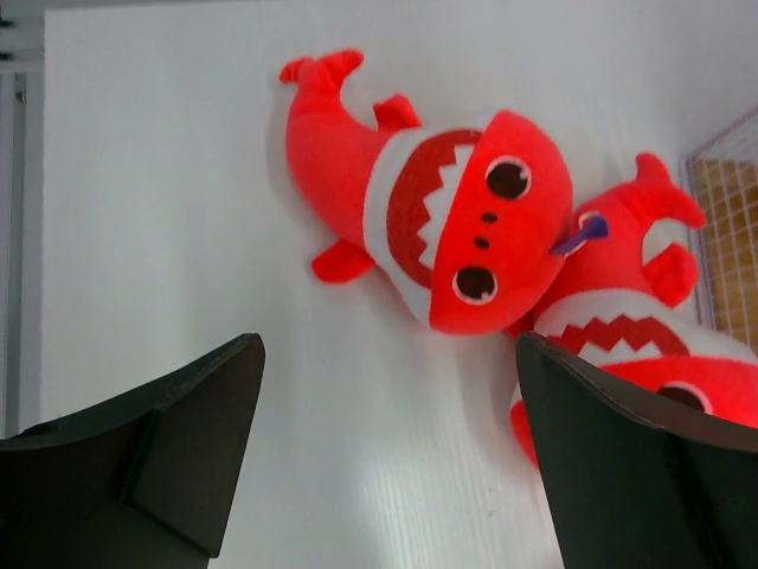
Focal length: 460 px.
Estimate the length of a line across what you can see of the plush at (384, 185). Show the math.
True span ≈ 18.3 cm
Edges: (286, 146), (564, 257)
Span in pixels = √((564 - 286)² + (257 - 146)²) = 299 px
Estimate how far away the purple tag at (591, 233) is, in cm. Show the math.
True span ≈ 2.6 cm
Edges: (566, 254), (606, 221)
Span in pixels = √((606 - 566)² + (254 - 221)²) = 52 px
Distance = focal length × true span / span in pixels = 460 × 2.6 / 52 = 23.0 cm
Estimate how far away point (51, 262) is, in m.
0.303
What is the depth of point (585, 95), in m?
0.364
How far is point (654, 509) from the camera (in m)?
0.070
